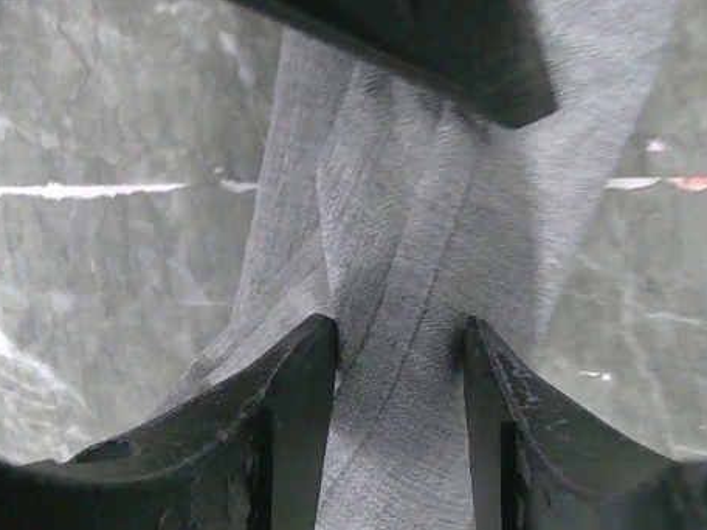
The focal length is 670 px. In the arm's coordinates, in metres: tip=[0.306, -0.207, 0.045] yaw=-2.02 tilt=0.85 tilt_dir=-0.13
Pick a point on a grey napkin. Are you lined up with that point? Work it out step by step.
Grey napkin: pixel (420, 230)
Going straight down, the gripper lands at: (423, 313)
Offset right in the image ≈ -0.001 m
Offset up in the image ≈ 0.021 m
Image right, in the arm's axes = (cos(yaw), sin(yaw)) = (cos(-2.02), sin(-2.02)) = (-0.434, -0.901)
Image up, in the arm's axes = (-sin(yaw), cos(yaw)) = (0.901, -0.434)
Move = offset right · image right + offset up · image up = -0.001 · (-0.434, -0.901) + 0.021 · (0.901, -0.434) = (0.019, -0.008) m
Goal = tip + move = (0.306, -0.207) + (0.019, -0.008) = (0.325, -0.215) m
Length of the move = √(0.019² + (-0.008)²) = 0.021 m
Lined up (within 0.02 m)? 0.021 ≥ 0.02, so no
